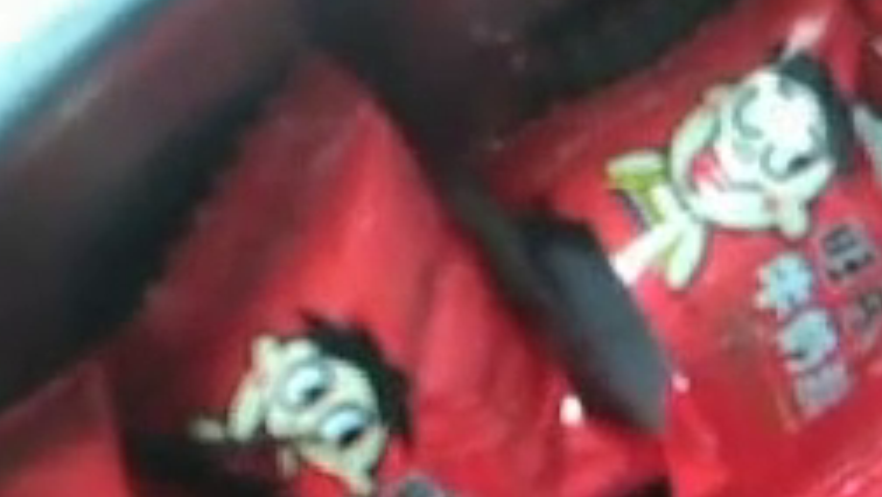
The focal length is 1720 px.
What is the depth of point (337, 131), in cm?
10.7
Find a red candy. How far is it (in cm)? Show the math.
Pixel: (330, 344)
Endpoints: (231, 468), (481, 270)
Size in pixels = sqrt((481 - 231)^2 + (468 - 270)^2) = 319 px
Actual size ≈ 2.2 cm
Depth = focal length * actual size / size in pixels = 1720 * 2.2 / 319 = 11.9 cm
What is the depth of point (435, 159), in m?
0.124
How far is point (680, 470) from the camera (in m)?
0.126
